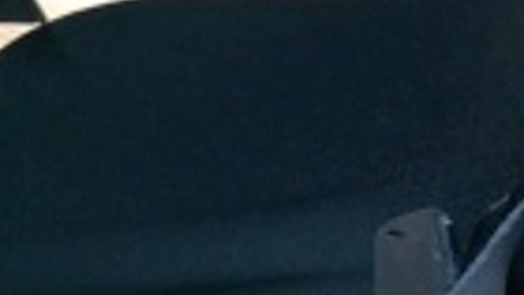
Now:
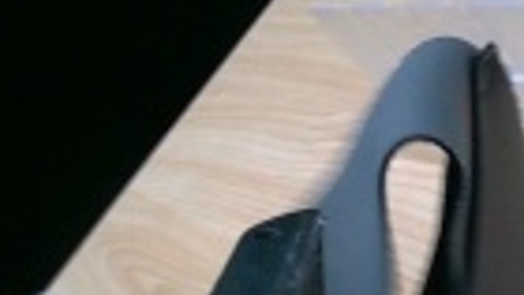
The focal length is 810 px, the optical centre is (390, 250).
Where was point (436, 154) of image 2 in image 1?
out of view
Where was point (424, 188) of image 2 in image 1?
out of view
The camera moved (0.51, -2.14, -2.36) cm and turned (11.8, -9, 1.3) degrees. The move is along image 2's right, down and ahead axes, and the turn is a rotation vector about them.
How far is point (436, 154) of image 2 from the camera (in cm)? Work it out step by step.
Same point in image 1: out of view, so can't triangulate
Estimated depth ≈ 35.4 cm
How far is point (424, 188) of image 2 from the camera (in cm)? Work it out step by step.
Same point in image 1: out of view, so can't triangulate
Estimated depth ≈ 34.6 cm
